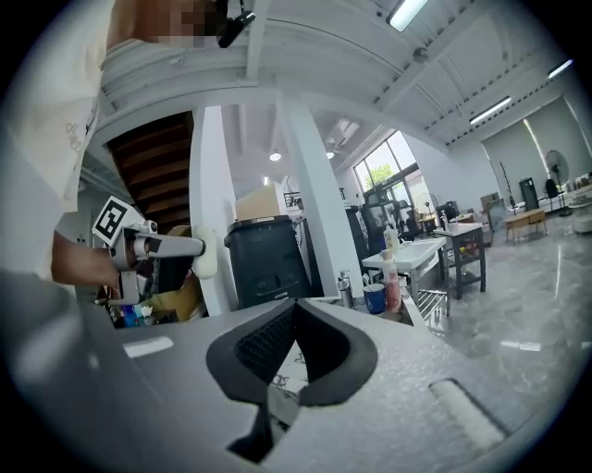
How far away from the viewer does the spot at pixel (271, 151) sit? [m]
5.453 metres
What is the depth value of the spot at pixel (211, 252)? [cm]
19.8 centimetres
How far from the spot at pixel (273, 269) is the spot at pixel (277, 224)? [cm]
33.9 centimetres
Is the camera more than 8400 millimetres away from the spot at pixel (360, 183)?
No
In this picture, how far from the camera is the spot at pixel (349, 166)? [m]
6.542 metres
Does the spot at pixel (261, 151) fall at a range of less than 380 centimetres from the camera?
No
